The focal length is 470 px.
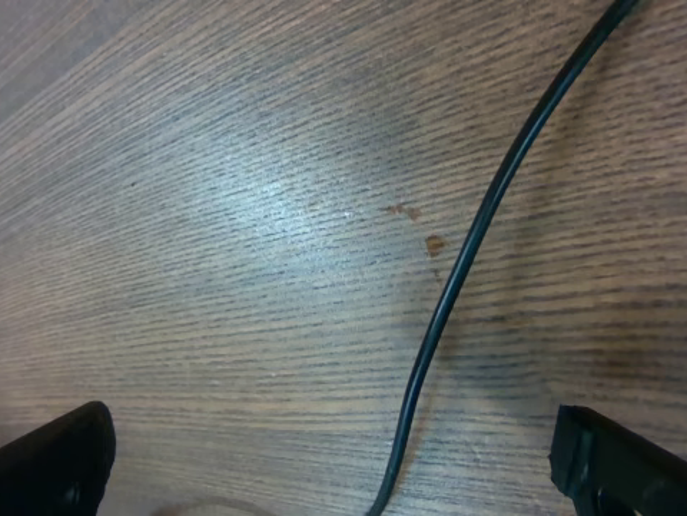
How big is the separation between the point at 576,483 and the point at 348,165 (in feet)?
0.303

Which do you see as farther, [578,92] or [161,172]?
[161,172]

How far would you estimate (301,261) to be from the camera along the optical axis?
5.73 inches

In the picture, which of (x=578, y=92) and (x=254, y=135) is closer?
(x=578, y=92)

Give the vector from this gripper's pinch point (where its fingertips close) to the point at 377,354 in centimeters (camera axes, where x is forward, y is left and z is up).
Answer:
(4.2, -1.1, 0.6)

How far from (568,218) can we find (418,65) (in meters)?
0.052

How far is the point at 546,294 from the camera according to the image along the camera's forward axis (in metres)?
0.111

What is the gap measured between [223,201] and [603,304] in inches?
4.58

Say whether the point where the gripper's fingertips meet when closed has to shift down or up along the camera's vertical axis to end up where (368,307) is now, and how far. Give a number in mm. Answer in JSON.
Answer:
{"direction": "up", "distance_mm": 20}

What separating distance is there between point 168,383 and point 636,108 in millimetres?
183

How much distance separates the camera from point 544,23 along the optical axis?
101mm

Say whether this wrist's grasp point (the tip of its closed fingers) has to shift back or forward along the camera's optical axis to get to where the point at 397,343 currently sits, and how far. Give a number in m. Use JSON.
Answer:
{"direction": "forward", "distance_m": 0.038}

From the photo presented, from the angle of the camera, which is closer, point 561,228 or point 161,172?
point 561,228

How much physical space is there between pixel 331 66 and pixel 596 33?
0.065 metres

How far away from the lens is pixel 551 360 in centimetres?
11.3

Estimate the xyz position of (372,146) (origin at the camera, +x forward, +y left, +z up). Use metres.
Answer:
(0.127, -0.008, 0.030)

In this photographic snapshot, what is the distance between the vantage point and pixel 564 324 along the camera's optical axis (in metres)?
0.110

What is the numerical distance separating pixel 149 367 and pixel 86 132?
0.331 ft

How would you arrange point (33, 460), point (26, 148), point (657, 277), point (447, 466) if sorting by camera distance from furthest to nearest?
point (26, 148) → point (447, 466) → point (657, 277) → point (33, 460)

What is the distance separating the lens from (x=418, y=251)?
0.125m

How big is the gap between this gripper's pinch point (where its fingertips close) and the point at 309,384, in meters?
0.059

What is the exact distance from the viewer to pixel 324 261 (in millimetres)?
141

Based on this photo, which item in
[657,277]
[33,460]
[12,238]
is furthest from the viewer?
[12,238]

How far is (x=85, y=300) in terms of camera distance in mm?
211

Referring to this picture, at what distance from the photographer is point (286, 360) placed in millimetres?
155

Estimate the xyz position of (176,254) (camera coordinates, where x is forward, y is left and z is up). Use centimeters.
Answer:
(17.4, 6.3, 0.1)

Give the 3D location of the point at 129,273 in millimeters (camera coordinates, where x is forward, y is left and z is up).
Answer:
(191, 88, -6)
